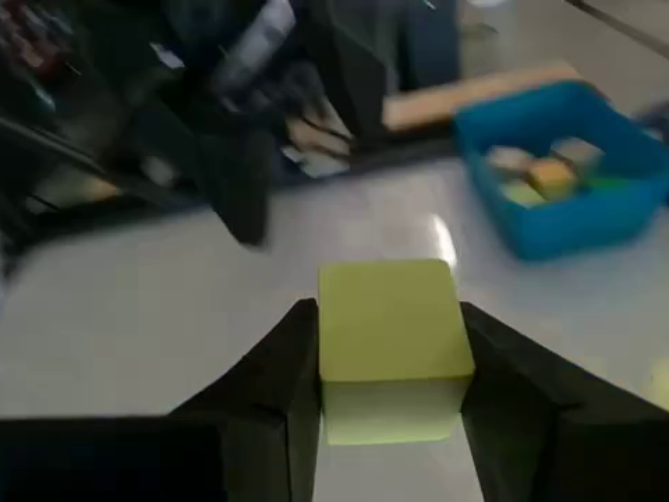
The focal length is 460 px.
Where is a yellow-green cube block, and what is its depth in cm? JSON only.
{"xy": [396, 353], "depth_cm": 8.8}
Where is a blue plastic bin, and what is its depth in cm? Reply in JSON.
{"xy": [548, 113], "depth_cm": 46.8}
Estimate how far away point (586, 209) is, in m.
0.337
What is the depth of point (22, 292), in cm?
54.7
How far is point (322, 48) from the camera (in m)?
0.138
